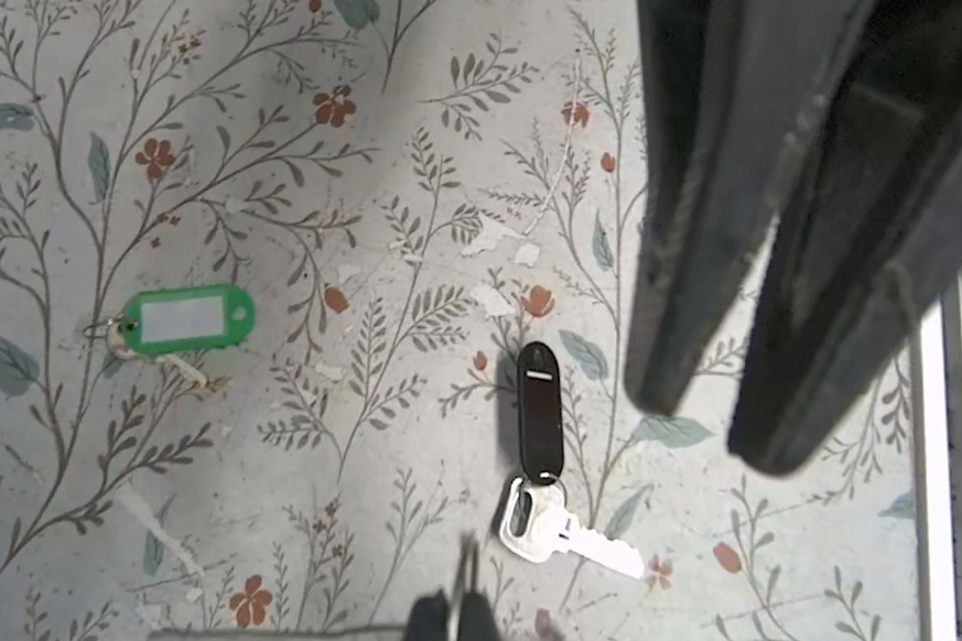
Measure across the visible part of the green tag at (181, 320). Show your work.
Real size ≈ 4.9 cm
Opposite edges: (120, 326), (254, 313)
Apparent size = sqrt((254 - 120)^2 + (326 - 313)^2) = 135 px
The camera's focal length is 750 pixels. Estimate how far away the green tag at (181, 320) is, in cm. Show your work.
Depth = focal length * real size / apparent size = 750 * 4.9 / 135 = 27.2 cm
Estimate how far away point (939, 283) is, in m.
0.080
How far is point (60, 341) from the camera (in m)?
0.279
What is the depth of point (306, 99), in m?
0.319
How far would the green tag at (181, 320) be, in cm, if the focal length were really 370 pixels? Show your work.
Depth = focal length * real size / apparent size = 370 * 4.9 / 135 = 13.4 cm
